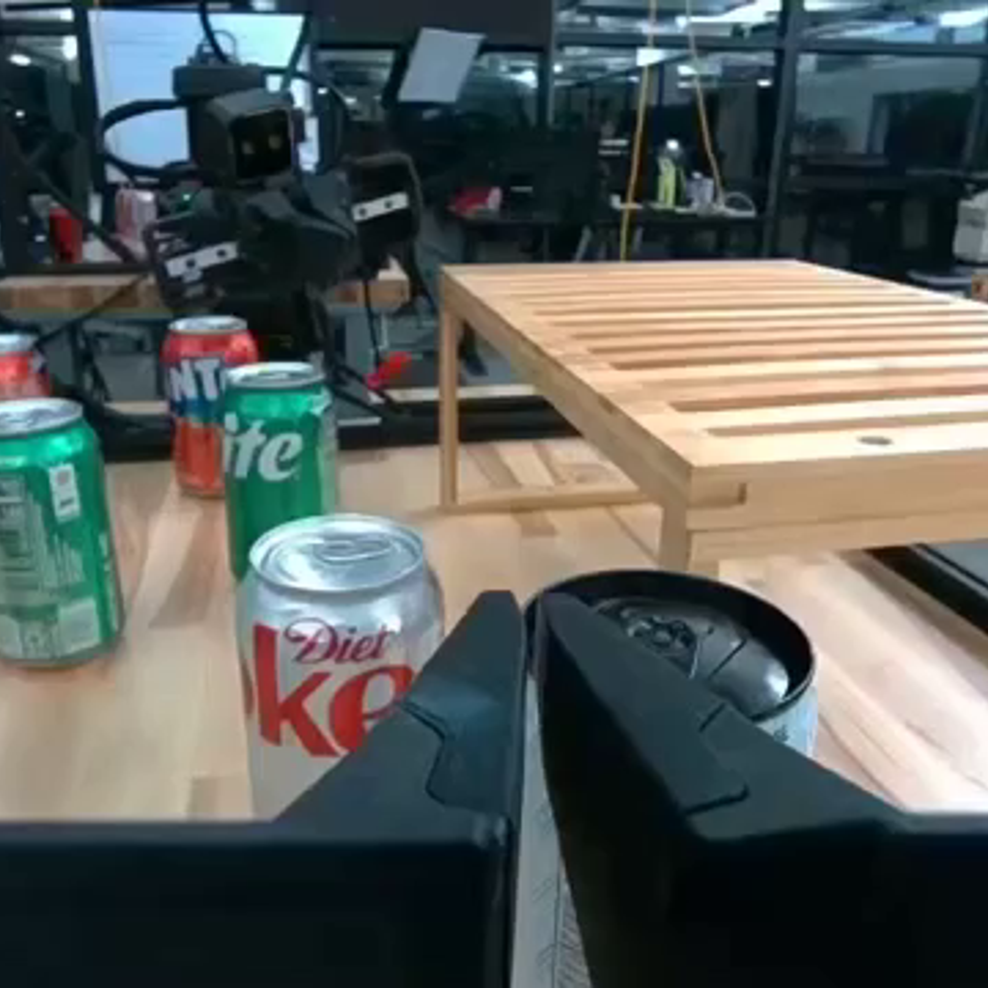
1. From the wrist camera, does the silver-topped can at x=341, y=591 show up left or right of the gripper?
Hmm, left.
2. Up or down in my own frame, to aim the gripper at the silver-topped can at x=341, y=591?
Move down.
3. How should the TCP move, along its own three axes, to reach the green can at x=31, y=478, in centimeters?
Go 20.4 centimeters to the left, 8.1 centimeters down and 27.9 centimeters forward.
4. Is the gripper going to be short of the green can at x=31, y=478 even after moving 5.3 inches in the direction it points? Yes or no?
yes
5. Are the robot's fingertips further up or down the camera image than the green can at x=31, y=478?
In the camera image, the robot's fingertips appear further down.
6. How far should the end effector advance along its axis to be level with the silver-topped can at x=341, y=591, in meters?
It's 0.133 meters.
